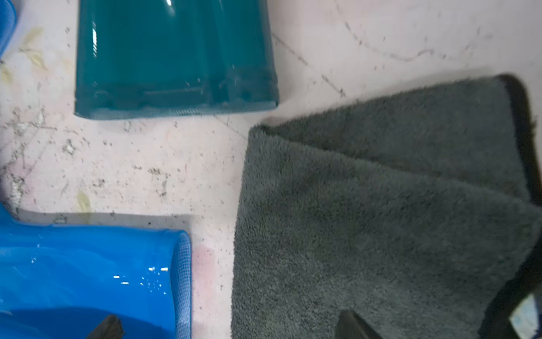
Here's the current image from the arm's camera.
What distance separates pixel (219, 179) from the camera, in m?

0.196 m.

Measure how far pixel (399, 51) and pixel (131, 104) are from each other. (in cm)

18.2 cm.

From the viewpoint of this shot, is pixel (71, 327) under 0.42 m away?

Yes.

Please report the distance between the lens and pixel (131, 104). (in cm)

17.1 cm.

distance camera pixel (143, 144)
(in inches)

8.0 in.

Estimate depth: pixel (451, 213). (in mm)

173 mm.

